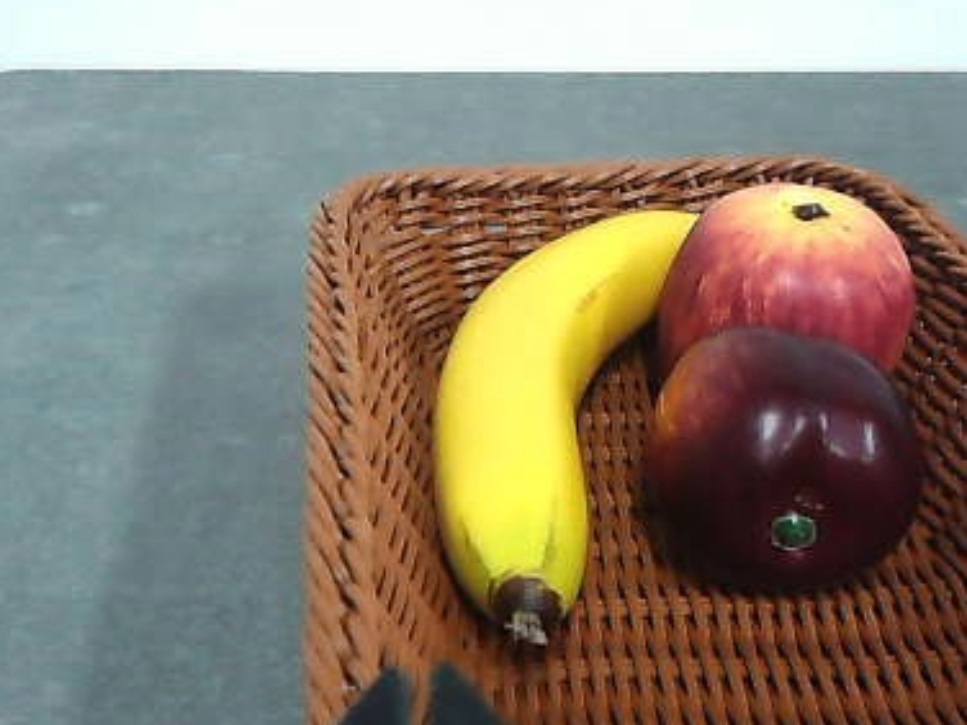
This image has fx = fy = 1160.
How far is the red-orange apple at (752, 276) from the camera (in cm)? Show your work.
True size ≈ 6.7 cm
Endpoints: (667, 276), (911, 276)
Apparent size = 911 − 667 = 244 px
Distance = focal length × true size ÷ apparent size = 1160 × 6.7 ÷ 244 = 31.9 cm
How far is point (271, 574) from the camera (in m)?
0.319
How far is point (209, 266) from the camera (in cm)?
48.0
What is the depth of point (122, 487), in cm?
35.2
